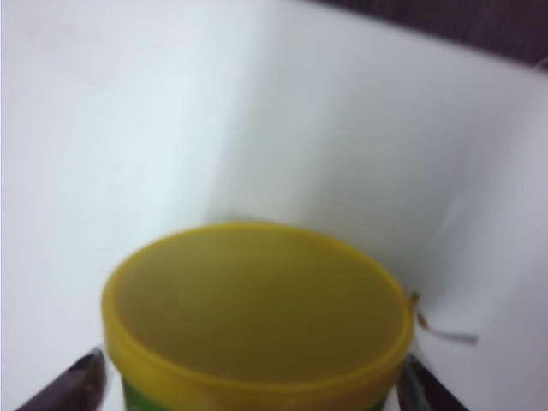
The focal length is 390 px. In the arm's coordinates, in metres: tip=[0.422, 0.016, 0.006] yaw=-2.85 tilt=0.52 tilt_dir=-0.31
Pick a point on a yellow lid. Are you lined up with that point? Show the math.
Yellow lid: pixel (238, 316)
Where the gripper would land: (242, 355)
Error right in the picture ≈ -0.001 m
Error up in the picture ≈ 0.010 m
Picture right, in the arm's axes = (cos(yaw), sin(yaw)) = (cos(-2.85), sin(-2.85)) = (-0.958, -0.287)
Picture up, in the arm's axes = (-sin(yaw), cos(yaw)) = (0.287, -0.958)
Move = error right × picture right + error up × picture up = -0.001 × (-0.958, -0.287) + 0.010 × (0.287, -0.958) = (0.004, -0.009) m
New position = tip + move = (0.422, 0.016) + (0.004, -0.009) = (0.426, 0.007) m
Length of the move = √(0.004² + (-0.009)²) = 0.010 m
Lined up (within 0.02 m)? 0.010 < 0.02, so yes
